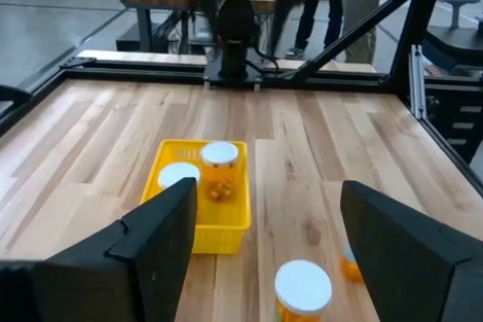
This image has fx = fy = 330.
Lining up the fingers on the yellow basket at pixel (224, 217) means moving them 34 millimetres to the left and 173 millimetres down.
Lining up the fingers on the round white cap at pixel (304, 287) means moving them 38 millimetres to the right and 144 millimetres down.
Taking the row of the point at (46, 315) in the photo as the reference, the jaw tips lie above it.
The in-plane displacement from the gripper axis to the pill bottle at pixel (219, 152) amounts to 41 millimetres to the left and 98 millimetres down.
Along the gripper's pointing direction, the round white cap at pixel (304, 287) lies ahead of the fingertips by 111 millimetres.
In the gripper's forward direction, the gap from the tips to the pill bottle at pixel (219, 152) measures 279 millimetres.
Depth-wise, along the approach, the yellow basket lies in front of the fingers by 254 millimetres.
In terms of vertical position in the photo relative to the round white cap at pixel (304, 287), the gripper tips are further up.
